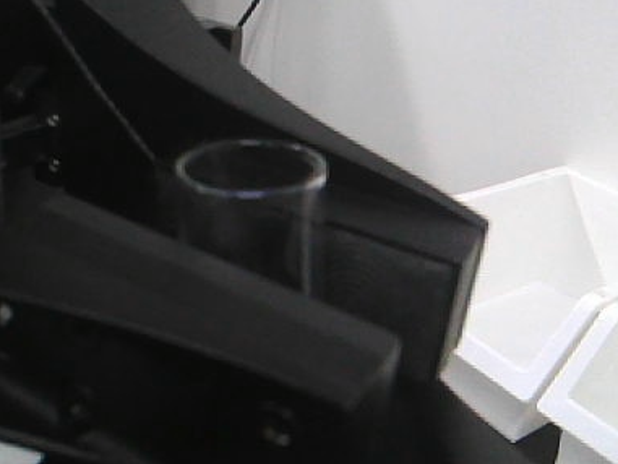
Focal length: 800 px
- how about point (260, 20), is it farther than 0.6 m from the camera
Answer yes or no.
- yes
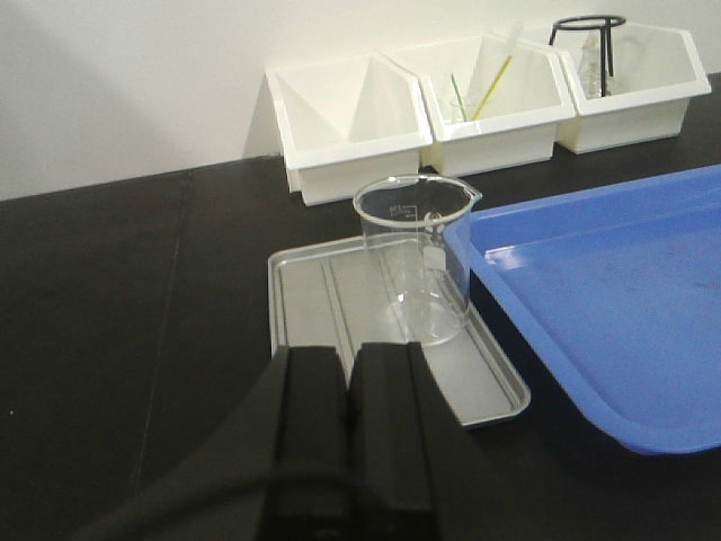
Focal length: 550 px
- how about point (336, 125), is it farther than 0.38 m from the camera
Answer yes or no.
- yes
